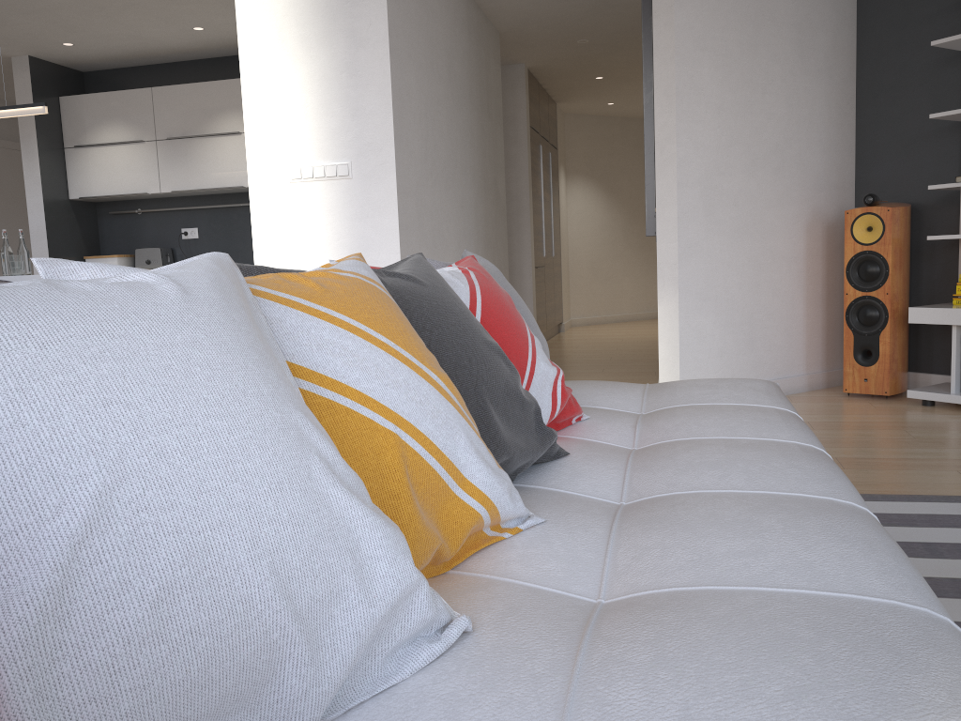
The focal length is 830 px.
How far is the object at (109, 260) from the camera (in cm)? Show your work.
Endpoints: (84, 260), (135, 260)
Real size ≈ 41.2 cm
Size in pixels = 135 − 84 = 51 px
Distance from the camera = focal length × real size / size in pixels = 830 × 41.2 / 51 = 670.5 cm
